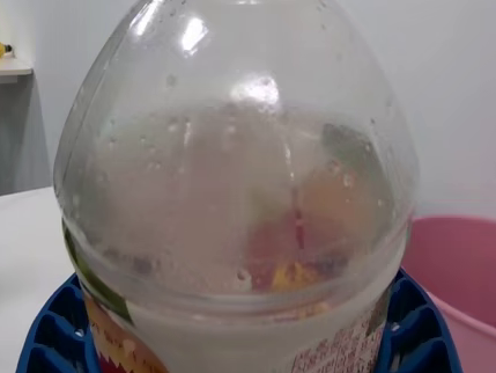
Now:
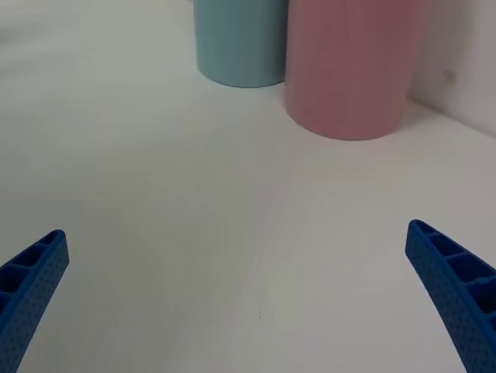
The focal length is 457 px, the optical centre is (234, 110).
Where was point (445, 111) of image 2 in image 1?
out of view
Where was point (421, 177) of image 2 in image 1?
out of view
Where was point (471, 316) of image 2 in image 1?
on the gripper
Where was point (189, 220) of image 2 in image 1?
out of view
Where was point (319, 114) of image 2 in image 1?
out of view
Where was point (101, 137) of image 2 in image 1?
out of view
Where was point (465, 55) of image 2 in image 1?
out of view
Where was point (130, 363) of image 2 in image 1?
out of view
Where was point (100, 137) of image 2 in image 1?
out of view
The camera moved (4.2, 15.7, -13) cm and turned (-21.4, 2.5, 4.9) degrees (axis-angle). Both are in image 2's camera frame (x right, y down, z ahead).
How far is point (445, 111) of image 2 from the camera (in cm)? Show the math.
Same point in image 1: out of view, so can't triangulate
Estimated depth ≈ 57.8 cm
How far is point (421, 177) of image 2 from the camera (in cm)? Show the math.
Same point in image 1: out of view, so can't triangulate
Estimated depth ≈ 47.7 cm
